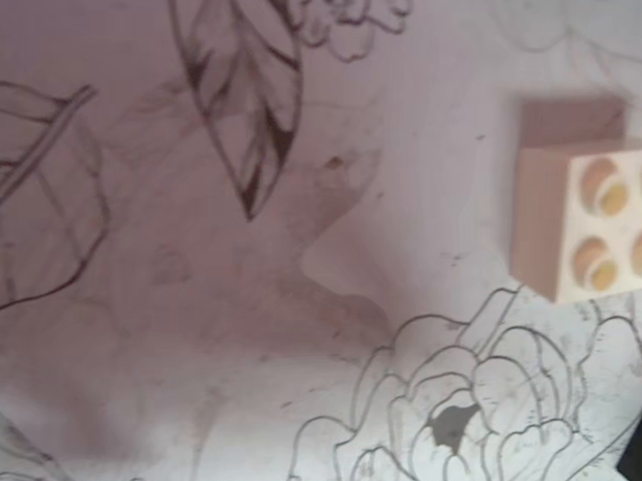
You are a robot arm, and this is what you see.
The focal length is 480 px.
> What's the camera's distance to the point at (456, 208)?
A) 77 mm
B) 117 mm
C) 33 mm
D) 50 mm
B
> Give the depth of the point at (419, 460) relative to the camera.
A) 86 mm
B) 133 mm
B
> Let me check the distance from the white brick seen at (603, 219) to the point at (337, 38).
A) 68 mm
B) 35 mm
A
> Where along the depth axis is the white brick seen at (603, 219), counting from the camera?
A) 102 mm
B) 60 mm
A
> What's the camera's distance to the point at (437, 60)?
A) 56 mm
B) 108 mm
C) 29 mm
B
